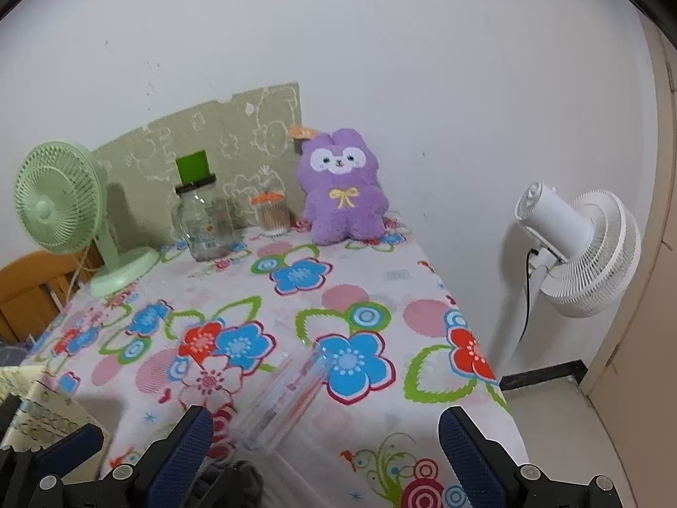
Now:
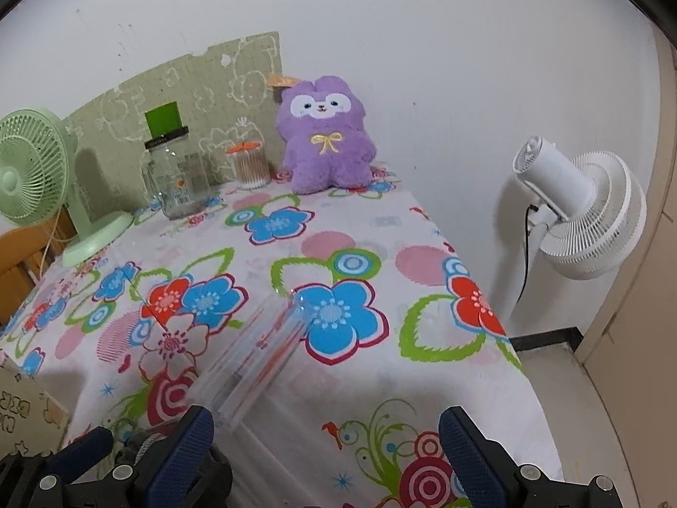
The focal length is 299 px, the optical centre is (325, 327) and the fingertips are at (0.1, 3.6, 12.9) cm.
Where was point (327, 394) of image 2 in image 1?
[344, 428]
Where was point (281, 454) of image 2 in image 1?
[307, 475]
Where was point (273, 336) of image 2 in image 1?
[301, 380]
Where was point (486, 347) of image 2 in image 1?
[476, 390]
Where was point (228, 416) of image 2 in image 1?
[264, 444]
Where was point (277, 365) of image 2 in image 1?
[304, 404]
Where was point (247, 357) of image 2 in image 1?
[280, 397]
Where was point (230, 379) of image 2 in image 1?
[266, 415]
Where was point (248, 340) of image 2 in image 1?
[281, 383]
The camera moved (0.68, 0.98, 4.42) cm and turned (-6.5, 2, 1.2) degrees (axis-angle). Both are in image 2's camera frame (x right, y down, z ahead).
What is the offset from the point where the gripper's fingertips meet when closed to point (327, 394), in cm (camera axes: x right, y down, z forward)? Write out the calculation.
Match in image 1: (344, 428)
Lens distortion: small
With the camera's turn undone = (344, 428) rotated by (6.5, -2, -1.2) degrees = (335, 391)
Parallax in x = 335 - 327 = 8 px, too small to triangulate
Depth by eye ≈ 17.5 cm
Right of the camera = (x - centre x) · depth / focal length = (327 - 325) · 17.5 / 299 = 0.1 cm
Down from the camera = (y - centre y) · depth / focal length = (394 - 327) · 17.5 / 299 = 3.9 cm
Offset = (right, down, depth) - fingertips = (0.1, 3.9, 17.5) - (0.1, 3.6, 12.9) = (0.0, 0.3, 4.6) cm
Between the fingers? no
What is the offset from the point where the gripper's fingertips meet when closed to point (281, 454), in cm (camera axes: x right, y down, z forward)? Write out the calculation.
Match in image 1: (307, 475)
Lens distortion: too large to triangulate
Depth by eye ≈ 15.2 cm
Right of the camera ≈ -2.4 cm
Down from the camera ≈ 7.0 cm
Offset = (right, down, depth) - fingertips = (-2.4, 7.0, 15.2) - (0.1, 3.6, 12.9) = (-2.5, 3.4, 2.3) cm
Between the fingers? no
